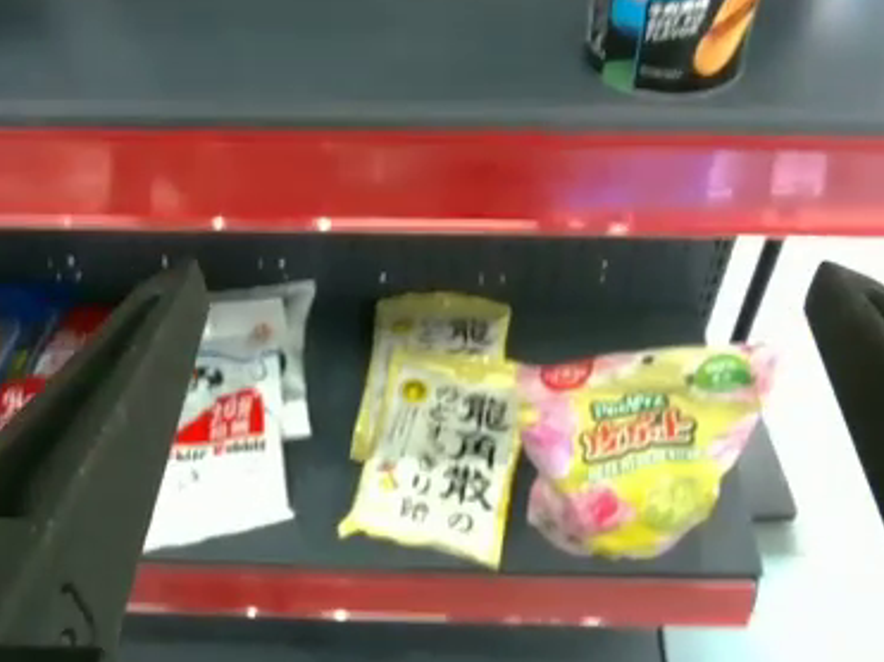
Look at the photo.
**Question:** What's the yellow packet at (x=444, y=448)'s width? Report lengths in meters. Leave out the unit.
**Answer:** 0.120

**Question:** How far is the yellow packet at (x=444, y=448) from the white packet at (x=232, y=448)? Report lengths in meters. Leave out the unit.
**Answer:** 0.183

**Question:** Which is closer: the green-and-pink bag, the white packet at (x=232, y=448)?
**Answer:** green-and-pink bag

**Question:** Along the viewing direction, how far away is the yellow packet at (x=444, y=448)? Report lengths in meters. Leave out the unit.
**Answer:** 0.683

